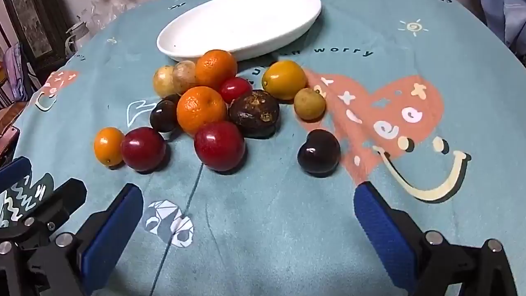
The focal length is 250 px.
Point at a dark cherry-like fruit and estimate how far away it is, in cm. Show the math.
Position in the image: (318, 157)
Endpoints: (310, 174), (330, 132)
Span in pixels = √((330 - 310)² + (174 - 132)²) = 47 px
Physical span ≈ 3.3 cm
Depth = focal length · physical span / span in pixels = 250 · 3.3 / 47 = 17.6 cm
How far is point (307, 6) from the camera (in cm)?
36.2
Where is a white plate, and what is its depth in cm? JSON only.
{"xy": [252, 23], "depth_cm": 39.5}
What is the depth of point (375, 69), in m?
0.241
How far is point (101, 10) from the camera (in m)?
1.096
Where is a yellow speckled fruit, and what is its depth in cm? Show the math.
Position in the image: (284, 79)
Endpoints: (270, 93), (299, 65)
Span in pixels = √((299 - 270)² + (93 - 65)²) = 40 px
Physical span ≈ 3.8 cm
Depth = focal length · physical span / span in pixels = 250 · 3.8 / 40 = 23.8 cm
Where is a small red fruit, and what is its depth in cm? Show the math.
Position in the image: (220, 146)
Endpoints: (213, 122), (226, 170)
Span in pixels = √((226 - 213)² + (170 - 122)²) = 50 px
Physical span ≈ 3.8 cm
Depth = focal length · physical span / span in pixels = 250 · 3.8 / 50 = 19.0 cm
